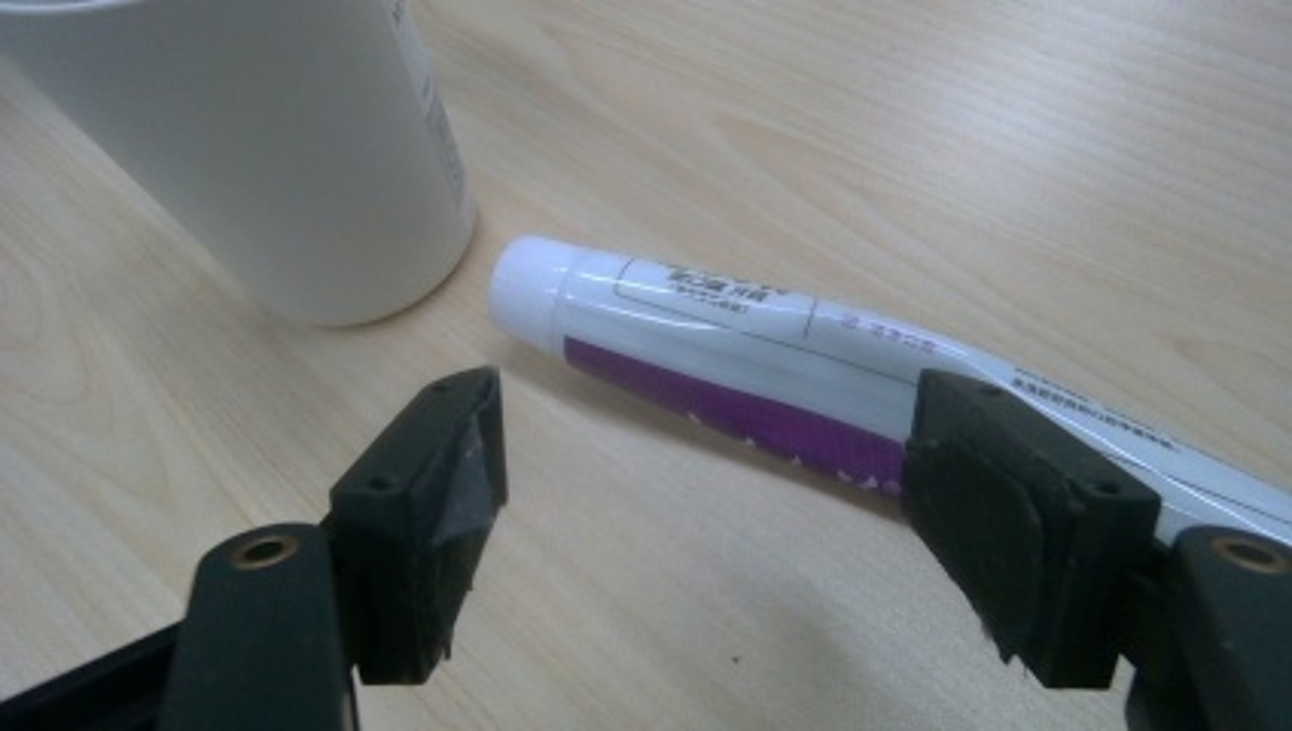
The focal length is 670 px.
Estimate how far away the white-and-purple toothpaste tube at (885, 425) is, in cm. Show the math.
True span ≈ 3.6 cm
Edges: (864, 487), (918, 331)
Span in pixels = √((918 - 864)² + (487 - 331)²) = 165 px
Distance = focal length · true span / span in pixels = 670 · 3.6 / 165 = 14.6 cm
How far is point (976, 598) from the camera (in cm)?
8.2
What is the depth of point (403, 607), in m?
0.068
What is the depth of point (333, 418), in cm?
17.4
